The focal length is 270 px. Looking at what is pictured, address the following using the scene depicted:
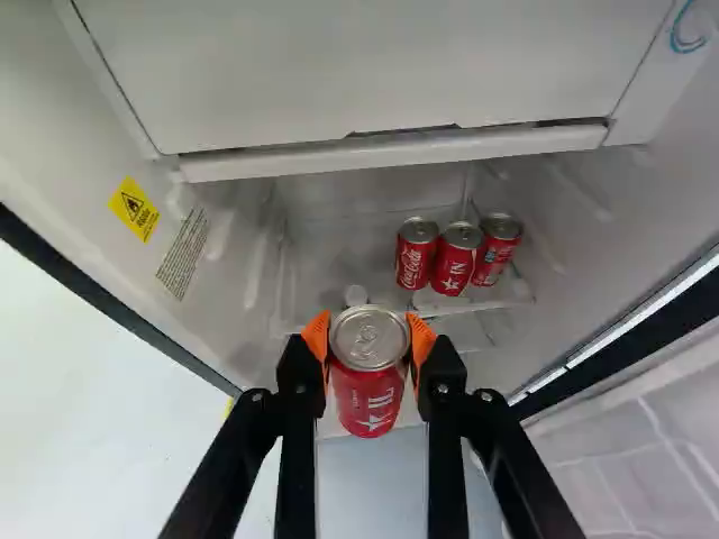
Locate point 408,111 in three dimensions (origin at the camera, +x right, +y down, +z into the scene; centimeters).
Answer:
(2.6, -11.3, 18.0)

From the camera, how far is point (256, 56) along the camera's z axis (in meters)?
0.145

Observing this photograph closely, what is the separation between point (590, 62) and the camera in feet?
0.552

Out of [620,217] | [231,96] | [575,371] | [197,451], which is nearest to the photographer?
[231,96]

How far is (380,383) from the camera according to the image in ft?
0.531

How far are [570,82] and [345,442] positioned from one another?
28.23 inches

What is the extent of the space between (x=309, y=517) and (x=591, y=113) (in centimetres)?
29.5

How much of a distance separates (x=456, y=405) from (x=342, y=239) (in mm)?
501

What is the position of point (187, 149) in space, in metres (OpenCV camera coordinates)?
(-0.123, -0.088, 0.179)

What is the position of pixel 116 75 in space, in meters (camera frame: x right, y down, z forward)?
(-0.138, -0.111, 0.141)

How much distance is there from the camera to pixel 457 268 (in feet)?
1.169

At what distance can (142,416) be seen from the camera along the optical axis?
2.214 feet

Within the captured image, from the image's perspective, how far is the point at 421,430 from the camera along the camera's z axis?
0.648m

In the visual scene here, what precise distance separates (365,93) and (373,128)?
0.073ft

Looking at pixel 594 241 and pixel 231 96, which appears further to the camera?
pixel 594 241

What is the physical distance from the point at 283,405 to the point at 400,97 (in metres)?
0.191

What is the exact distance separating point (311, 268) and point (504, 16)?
531 millimetres

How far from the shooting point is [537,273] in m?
0.384

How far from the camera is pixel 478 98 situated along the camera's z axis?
179mm

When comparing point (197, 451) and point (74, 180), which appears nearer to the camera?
point (74, 180)

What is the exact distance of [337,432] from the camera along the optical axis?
633 mm

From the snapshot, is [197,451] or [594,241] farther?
[197,451]

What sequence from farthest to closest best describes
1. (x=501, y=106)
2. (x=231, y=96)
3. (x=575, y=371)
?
(x=575, y=371) > (x=501, y=106) > (x=231, y=96)
